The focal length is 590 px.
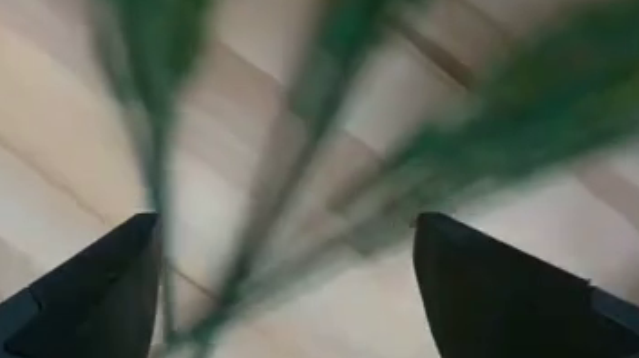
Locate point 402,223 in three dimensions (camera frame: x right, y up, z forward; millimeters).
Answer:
(30, -16, 228)

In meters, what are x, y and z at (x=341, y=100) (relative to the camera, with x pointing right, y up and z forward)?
(0.007, 0.028, 0.209)

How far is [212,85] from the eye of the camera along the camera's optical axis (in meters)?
0.212

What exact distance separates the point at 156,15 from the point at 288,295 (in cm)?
12.5

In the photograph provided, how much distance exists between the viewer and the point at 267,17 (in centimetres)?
19.9

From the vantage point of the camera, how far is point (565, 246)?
0.737 feet

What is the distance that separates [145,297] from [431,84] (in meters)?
0.142

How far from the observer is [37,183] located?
0.781 ft

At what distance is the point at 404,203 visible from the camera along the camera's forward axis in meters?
0.224

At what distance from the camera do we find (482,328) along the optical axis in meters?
0.090

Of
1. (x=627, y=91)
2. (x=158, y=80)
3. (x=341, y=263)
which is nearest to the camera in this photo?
(x=627, y=91)

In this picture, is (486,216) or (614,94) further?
(486,216)

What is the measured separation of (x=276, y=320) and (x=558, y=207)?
120 mm

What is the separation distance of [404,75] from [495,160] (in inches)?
1.69

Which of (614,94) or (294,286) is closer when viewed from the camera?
(614,94)

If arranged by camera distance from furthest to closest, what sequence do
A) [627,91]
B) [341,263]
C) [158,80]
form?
[341,263] > [158,80] > [627,91]

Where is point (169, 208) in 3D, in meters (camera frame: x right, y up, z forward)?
(-0.062, -0.012, 0.237)

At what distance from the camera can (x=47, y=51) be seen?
21.1 cm

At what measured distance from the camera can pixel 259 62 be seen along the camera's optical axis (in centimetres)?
20.6

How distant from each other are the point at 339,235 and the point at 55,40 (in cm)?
13.2

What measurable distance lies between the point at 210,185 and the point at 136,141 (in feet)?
0.111

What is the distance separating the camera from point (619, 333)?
0.069 m
